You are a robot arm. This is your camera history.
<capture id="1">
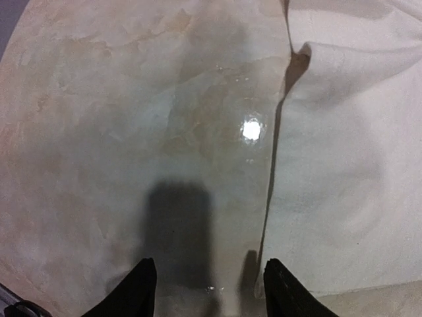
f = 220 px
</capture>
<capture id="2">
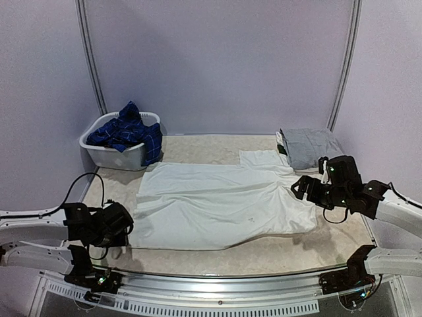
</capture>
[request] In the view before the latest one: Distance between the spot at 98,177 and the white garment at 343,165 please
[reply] Just about 0.148 m.
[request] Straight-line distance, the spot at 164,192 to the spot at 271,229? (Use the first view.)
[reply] roughly 0.063 m
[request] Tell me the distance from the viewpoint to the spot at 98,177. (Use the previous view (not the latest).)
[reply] Approximately 0.124 m.
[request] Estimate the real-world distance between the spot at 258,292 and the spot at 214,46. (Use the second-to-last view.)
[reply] Just about 0.152 m.
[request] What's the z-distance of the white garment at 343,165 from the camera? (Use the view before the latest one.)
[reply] It's 0.118 m away.
